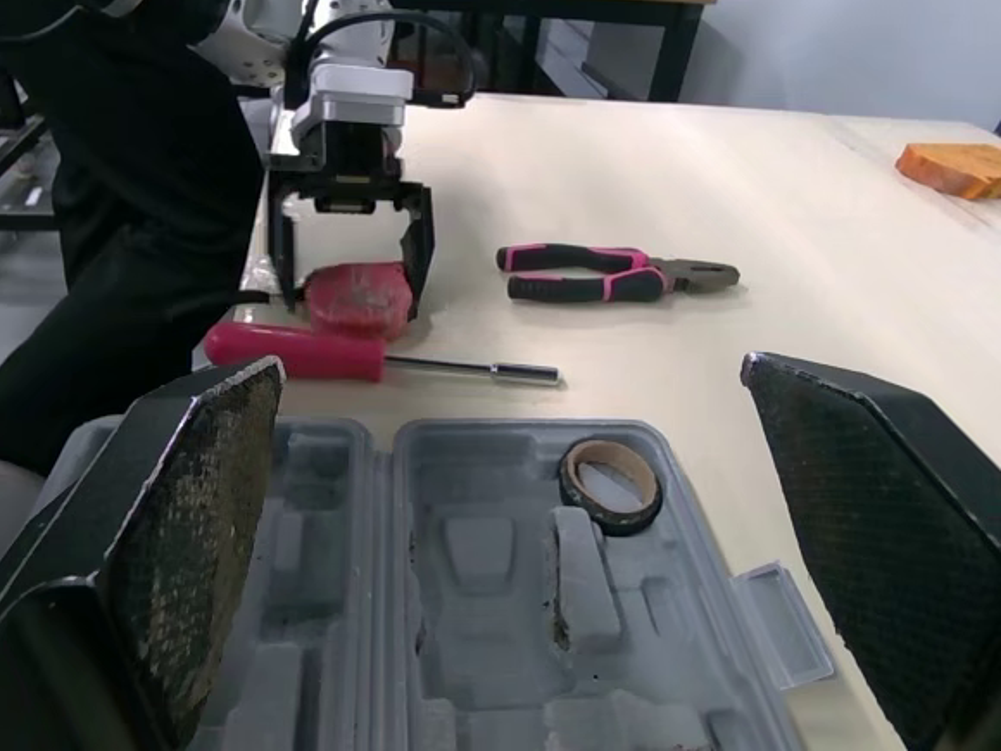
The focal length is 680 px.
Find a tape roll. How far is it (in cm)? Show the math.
Pixel: (615, 456)
Edges: (567, 452), (653, 519)
Size in pixels = √((653 − 567)² + (519 − 452)²) = 109 px
Real size ≈ 4.2 cm
Distance = focal length × real size ÷ size in pixels = 680 × 4.2 ÷ 109 = 26.2 cm
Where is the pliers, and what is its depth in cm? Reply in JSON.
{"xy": [639, 277], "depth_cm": 40.5}
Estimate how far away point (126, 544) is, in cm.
5.7
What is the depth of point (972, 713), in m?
0.060
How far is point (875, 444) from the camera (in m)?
0.070
